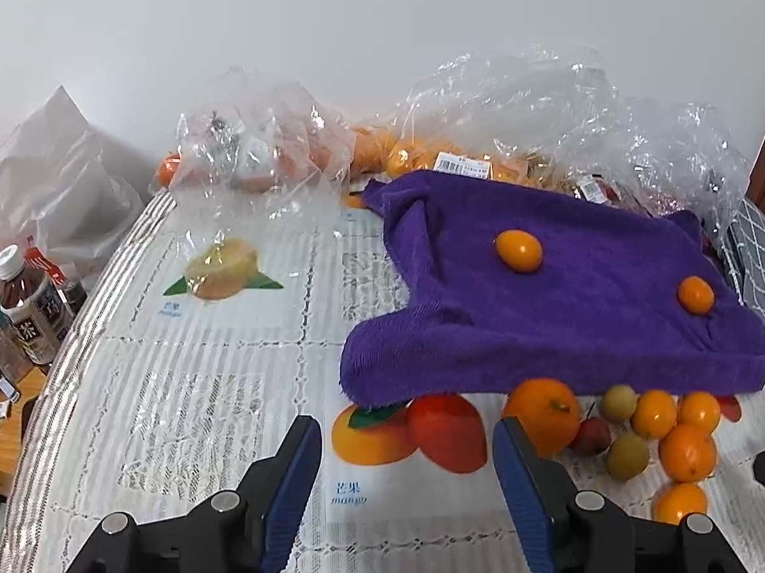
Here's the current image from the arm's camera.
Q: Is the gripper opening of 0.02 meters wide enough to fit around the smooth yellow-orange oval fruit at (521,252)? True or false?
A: false
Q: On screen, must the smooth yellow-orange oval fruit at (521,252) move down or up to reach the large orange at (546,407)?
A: down
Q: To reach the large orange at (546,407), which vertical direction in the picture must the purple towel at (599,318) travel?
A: down
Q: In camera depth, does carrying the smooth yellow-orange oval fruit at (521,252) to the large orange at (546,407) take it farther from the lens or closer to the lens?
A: closer
